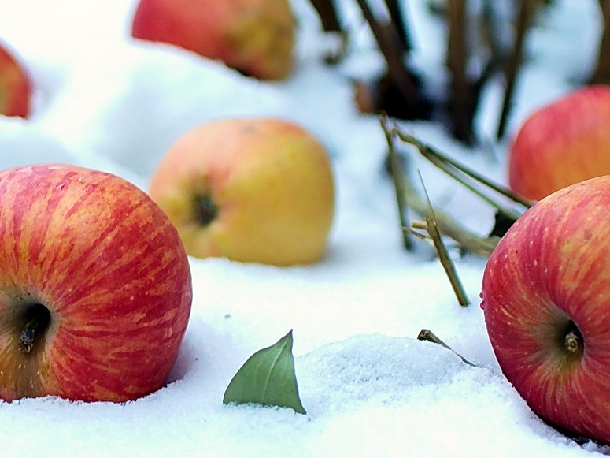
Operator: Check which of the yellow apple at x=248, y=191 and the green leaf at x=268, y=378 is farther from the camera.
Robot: the yellow apple
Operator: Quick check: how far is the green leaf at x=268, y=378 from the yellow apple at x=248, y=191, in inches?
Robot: around 5.6 in
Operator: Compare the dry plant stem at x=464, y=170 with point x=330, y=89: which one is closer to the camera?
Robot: the dry plant stem at x=464, y=170
